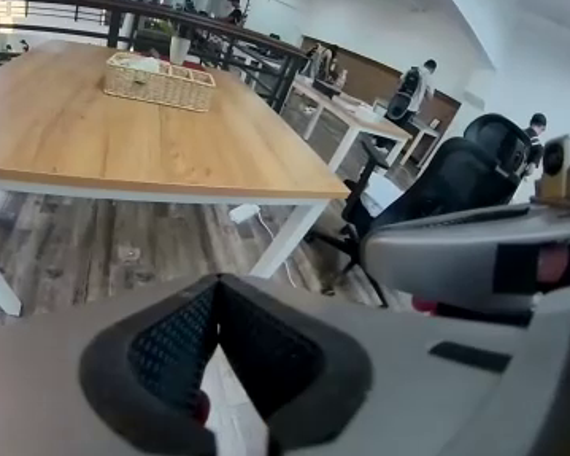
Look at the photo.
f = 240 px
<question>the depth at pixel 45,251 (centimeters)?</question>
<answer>72.4 cm</answer>
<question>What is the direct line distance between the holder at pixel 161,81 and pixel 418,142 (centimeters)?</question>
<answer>470.0 cm</answer>
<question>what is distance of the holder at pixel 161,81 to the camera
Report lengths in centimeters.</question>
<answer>47.6 cm</answer>
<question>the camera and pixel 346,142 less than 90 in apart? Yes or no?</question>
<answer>yes</answer>
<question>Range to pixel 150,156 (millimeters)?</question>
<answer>374 mm</answer>
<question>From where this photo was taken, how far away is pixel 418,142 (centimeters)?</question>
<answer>411.4 cm</answer>
